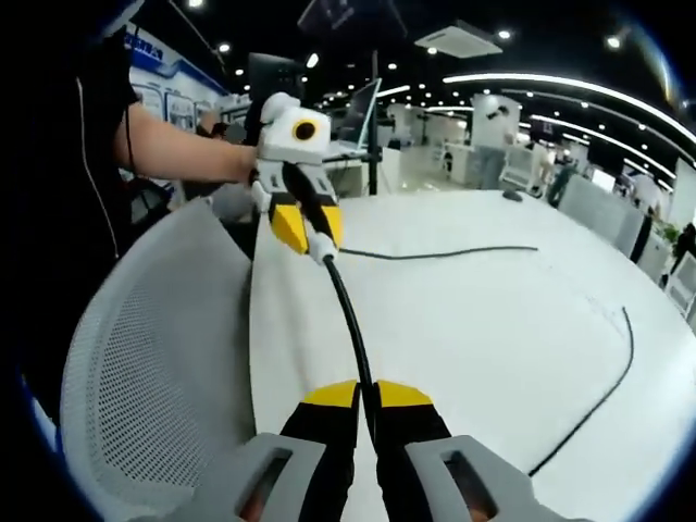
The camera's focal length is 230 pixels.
more remote of the surface at x=332, y=252 and the surface at x=306, y=295 = surface at x=306, y=295
the gland at pixel x=320, y=249 depth (from camera) (cm) = 17.7
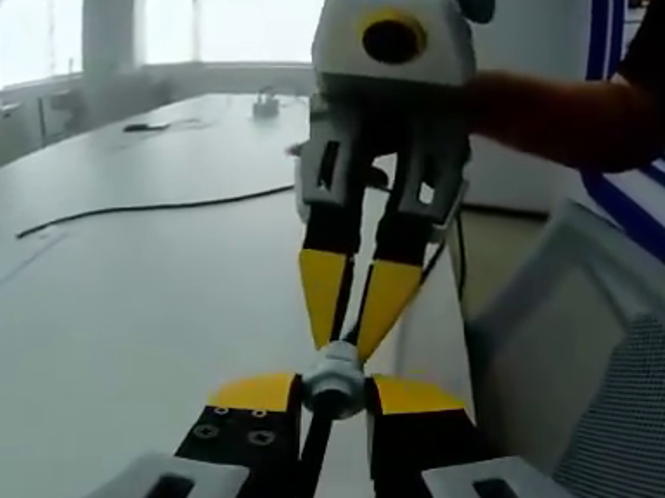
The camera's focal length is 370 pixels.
more remote of the surface at x=106, y=109 and the gland at pixel x=331, y=376 = surface at x=106, y=109
the surface at x=167, y=305 depth (from camera) (cm) = 36.6
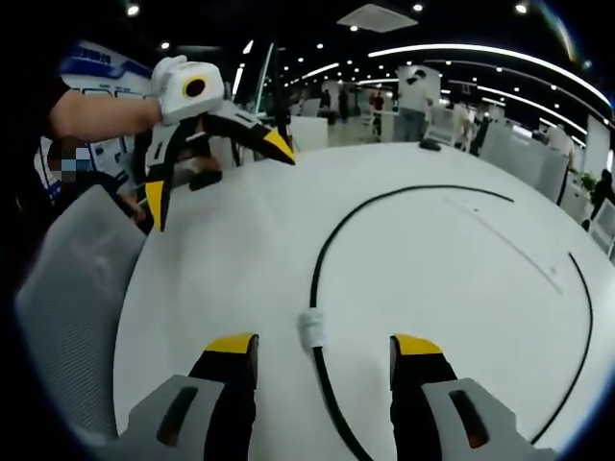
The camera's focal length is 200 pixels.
more remote of the surface at x=268, y=149 and the gland at pixel x=311, y=329 = surface at x=268, y=149
the surface at x=360, y=390 depth (from camera) (cm) = 11.5
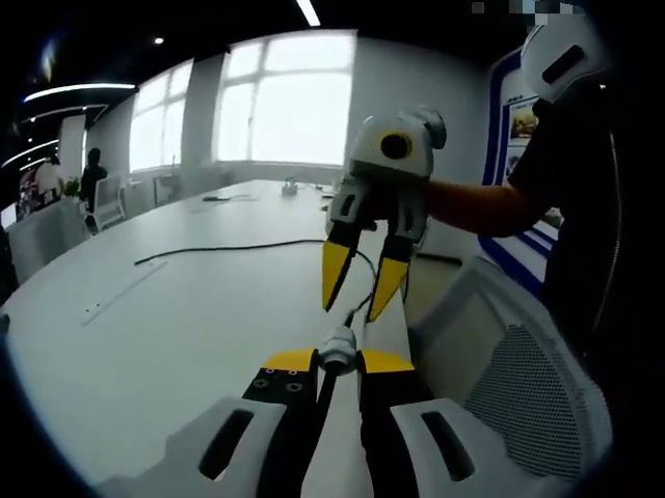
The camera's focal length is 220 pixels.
more remote of the surface at x=259, y=365 and the gland at pixel x=336, y=351 = surface at x=259, y=365
the surface at x=254, y=325 depth (from camera) (cm) = 31.9
